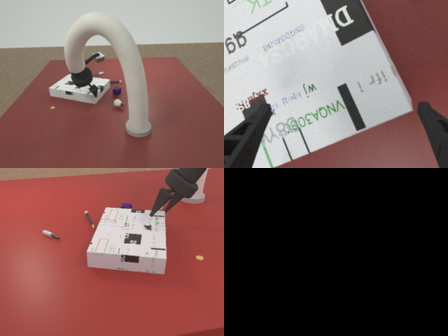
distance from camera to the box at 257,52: 0.174 metres
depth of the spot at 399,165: 0.195 metres
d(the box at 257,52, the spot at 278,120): 0.055 metres
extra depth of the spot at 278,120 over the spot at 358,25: 0.026 metres
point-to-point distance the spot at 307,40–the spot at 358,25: 0.039 metres
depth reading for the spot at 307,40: 0.160 metres
